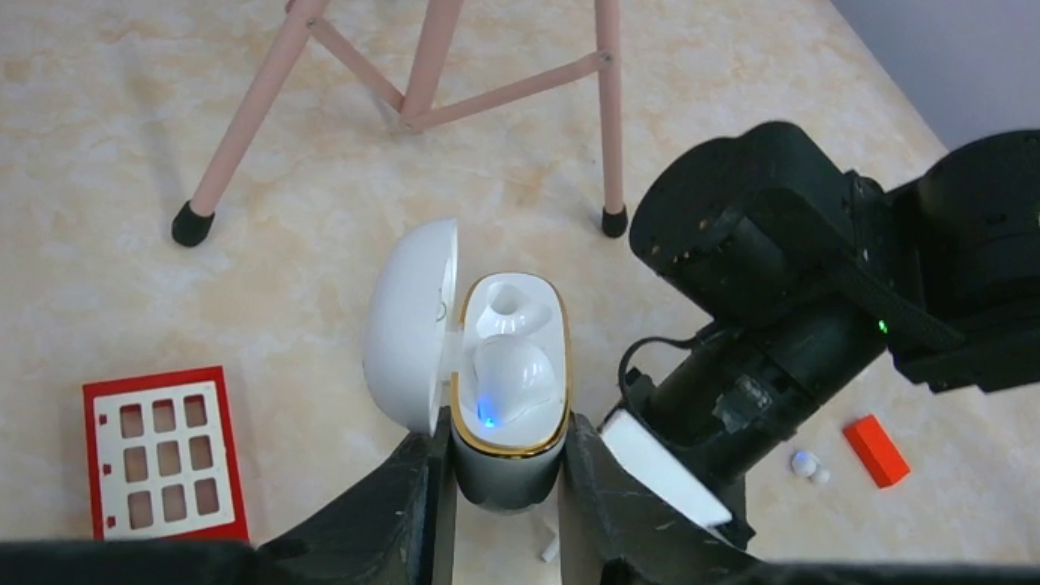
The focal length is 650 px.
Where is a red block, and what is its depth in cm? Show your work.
Pixel: (872, 444)
Edges: (856, 421), (897, 481)
Size in pixels = √((897 − 856)² + (481 − 421)²) = 73 px
Actual size ≈ 5.2 cm
Depth = focal length × actual size ÷ size in pixels = 650 × 5.2 ÷ 73 = 46.3 cm
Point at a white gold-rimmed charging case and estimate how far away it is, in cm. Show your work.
Pixel: (426, 334)
Edges: (372, 302), (566, 428)
Size in pixels = √((566 − 372)² + (428 − 302)²) = 231 px
Actual size ≈ 4.3 cm
Depth = focal length × actual size ÷ size in pixels = 650 × 4.3 ÷ 231 = 12.1 cm
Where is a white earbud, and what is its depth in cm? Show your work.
Pixel: (514, 372)
Edges: (510, 335), (518, 415)
Size in pixels = √((518 − 510)² + (415 − 335)²) = 80 px
Actual size ≈ 1.5 cm
Depth = focal length × actual size ÷ size in pixels = 650 × 1.5 ÷ 80 = 12.2 cm
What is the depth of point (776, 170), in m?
0.22
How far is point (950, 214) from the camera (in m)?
0.23
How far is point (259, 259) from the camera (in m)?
0.41
